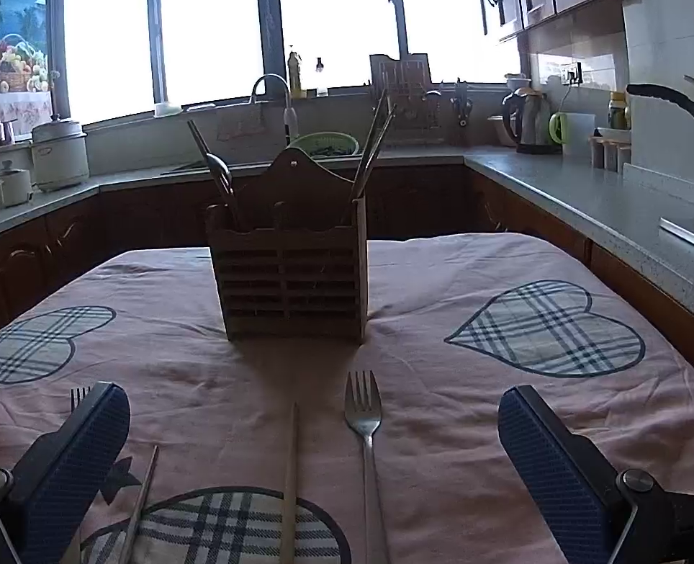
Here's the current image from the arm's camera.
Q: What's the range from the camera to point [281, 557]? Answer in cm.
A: 19.1
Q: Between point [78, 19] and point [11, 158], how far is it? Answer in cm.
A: 95.5
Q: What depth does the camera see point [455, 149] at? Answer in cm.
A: 156.7
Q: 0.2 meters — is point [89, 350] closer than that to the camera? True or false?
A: False
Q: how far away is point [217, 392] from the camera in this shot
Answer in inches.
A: 13.1
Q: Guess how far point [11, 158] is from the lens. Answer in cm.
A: 142.4
